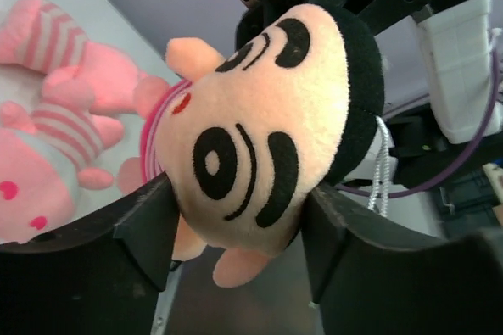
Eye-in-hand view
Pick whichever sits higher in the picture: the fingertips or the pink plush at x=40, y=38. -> the pink plush at x=40, y=38
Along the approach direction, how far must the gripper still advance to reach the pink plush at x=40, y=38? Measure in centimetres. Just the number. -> 24.2
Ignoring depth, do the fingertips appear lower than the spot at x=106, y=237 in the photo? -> no
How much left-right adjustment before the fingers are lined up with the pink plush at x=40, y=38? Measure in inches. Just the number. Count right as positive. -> -9.2
